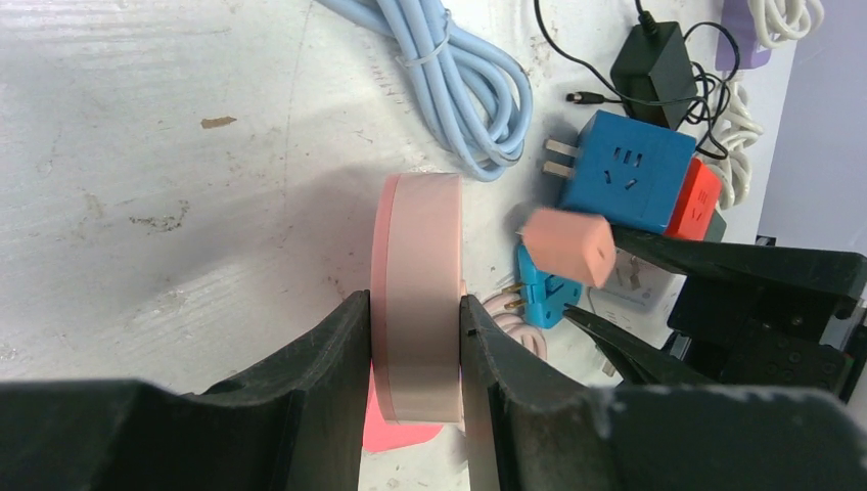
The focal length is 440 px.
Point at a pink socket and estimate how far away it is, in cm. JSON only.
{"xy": [416, 281], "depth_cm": 13.6}
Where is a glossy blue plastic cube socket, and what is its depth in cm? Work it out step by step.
Pixel: (630, 164)
Edge pixels: (576, 156), (680, 188)
Apparent span = √((680 - 576)² + (188 - 156)²) = 109 px
Actual span ≈ 6.2 cm
Distance from the camera = focal length × actual span / apparent span = 440 × 6.2 / 109 = 25.0 cm
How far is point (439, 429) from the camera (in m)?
0.283
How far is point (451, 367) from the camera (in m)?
0.141
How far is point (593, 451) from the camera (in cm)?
3.3
